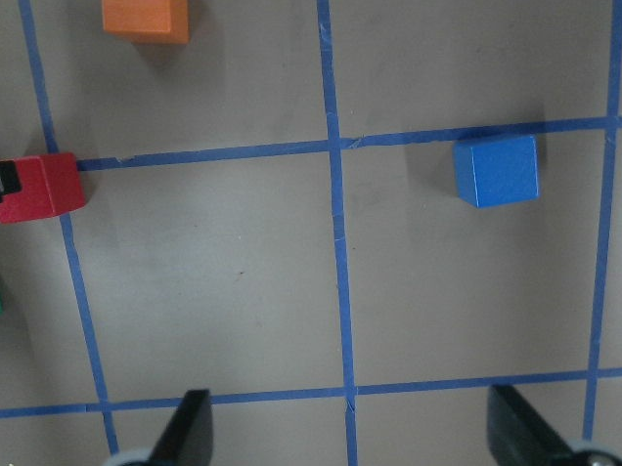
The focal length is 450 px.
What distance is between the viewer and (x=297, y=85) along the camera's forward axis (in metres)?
0.379

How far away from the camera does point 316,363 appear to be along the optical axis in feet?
1.440

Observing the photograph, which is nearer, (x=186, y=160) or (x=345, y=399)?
(x=186, y=160)

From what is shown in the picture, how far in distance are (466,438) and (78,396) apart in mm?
390

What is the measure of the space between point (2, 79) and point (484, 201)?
0.408 metres

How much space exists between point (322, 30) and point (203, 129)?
0.127m

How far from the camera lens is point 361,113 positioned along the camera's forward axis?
1.258 ft

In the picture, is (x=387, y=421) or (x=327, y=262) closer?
(x=327, y=262)

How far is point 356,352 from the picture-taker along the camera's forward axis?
0.435 metres

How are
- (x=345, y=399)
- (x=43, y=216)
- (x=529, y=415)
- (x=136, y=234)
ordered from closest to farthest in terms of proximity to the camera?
(x=529, y=415) → (x=43, y=216) → (x=136, y=234) → (x=345, y=399)

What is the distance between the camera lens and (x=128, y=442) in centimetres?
46.3

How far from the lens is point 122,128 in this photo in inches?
15.32

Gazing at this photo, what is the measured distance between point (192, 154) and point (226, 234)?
7.6cm

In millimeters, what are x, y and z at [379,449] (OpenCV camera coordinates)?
(70, 220, 461)

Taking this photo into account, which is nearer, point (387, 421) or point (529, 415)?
point (529, 415)

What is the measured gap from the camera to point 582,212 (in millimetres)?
400

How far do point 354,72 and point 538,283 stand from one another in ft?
0.828

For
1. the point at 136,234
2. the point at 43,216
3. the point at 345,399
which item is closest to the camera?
the point at 43,216

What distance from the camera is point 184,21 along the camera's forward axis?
355 mm

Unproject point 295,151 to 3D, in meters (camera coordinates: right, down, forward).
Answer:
(-0.013, -0.070, 0.392)

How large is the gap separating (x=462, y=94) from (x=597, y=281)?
21.4 cm

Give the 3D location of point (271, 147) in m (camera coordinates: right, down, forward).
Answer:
(-0.034, -0.074, 0.391)

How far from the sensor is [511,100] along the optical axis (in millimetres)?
379
